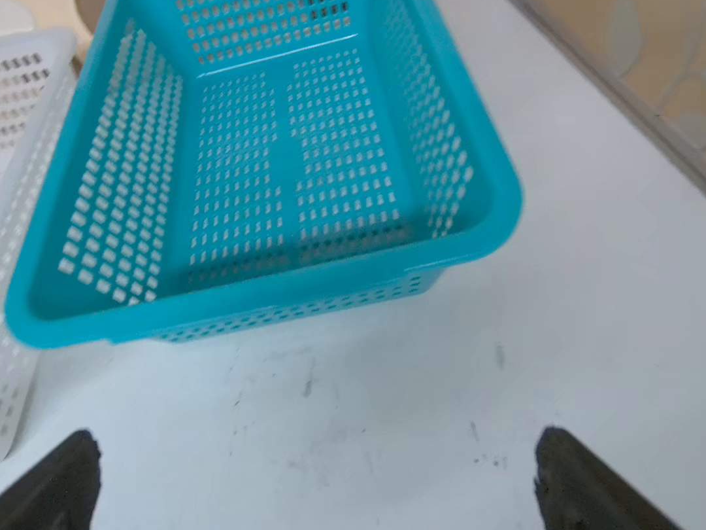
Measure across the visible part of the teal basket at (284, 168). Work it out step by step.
Actual size ≈ 25.8 cm
Edges: (42, 190), (469, 78)
Size in pixels = sqrt((469 - 42)^2 + (190 - 78)^2) = 441 px
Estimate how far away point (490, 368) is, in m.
0.26
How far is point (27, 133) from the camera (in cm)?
30.4
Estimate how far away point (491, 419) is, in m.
0.24
